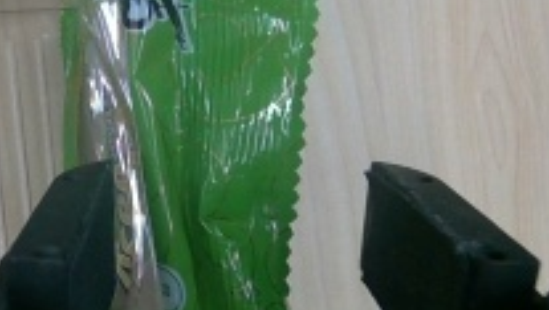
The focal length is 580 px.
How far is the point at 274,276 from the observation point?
0.09 metres

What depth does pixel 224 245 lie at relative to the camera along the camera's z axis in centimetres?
9.1

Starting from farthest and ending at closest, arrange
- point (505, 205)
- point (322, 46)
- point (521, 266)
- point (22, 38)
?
point (505, 205), point (322, 46), point (22, 38), point (521, 266)

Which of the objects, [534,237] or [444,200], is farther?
[534,237]

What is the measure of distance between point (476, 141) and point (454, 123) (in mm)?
14

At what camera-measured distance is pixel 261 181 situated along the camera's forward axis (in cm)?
9.4

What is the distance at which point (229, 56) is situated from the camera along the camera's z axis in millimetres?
92

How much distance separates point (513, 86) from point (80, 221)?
0.25 m

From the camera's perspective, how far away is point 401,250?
9.3cm

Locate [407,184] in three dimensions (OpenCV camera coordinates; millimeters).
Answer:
(21, 5, 96)

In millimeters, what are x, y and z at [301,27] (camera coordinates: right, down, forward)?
(4, -20, 94)

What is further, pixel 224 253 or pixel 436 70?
pixel 436 70

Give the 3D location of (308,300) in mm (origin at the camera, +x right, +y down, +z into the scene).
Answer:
(14, 63, 253)

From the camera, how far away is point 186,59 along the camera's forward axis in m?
0.09

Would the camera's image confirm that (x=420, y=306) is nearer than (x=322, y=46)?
Yes

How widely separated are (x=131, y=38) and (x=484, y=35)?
8.72 inches

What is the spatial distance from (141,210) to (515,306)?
51 mm

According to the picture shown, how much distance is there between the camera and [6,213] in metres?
0.21

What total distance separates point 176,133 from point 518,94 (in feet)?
0.76

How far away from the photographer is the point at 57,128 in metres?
0.21

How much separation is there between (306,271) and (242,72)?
173 millimetres

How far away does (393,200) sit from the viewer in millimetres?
95

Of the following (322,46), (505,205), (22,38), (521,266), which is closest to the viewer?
(521,266)
